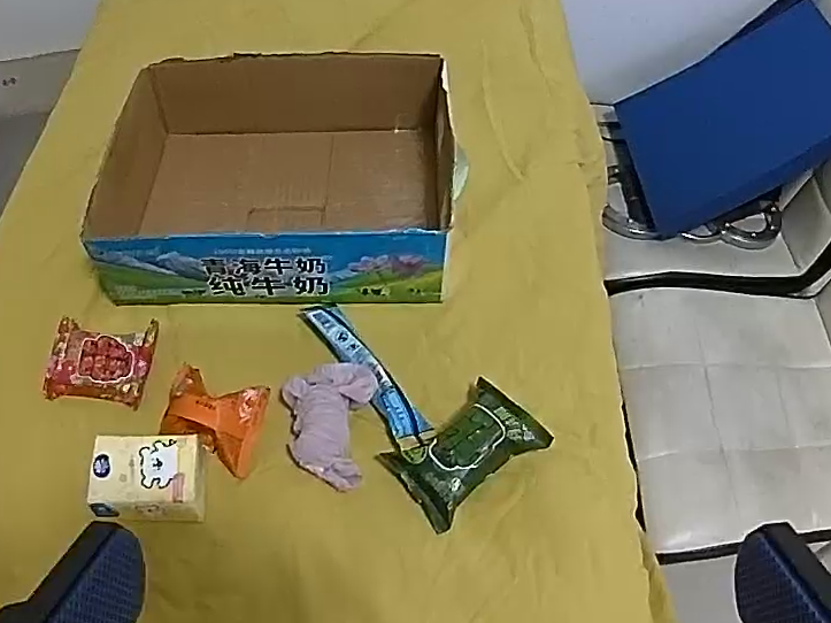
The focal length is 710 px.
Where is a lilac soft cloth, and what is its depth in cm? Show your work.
Position in the image: (320, 398)
Edges: (313, 473), (334, 363)
Size in the image = √((334 - 313)² + (473 - 363)²) = 112 px
Real size ≈ 9.1 cm
Distance = focal length · real size / size in the image = 710 · 9.1 / 112 = 57.7 cm
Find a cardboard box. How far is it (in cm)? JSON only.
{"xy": [249, 175], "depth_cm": 75.3}
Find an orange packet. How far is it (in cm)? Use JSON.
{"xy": [230, 418], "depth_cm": 56.8}
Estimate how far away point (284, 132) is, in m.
0.790
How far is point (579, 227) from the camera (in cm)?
73.5
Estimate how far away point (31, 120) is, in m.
1.244
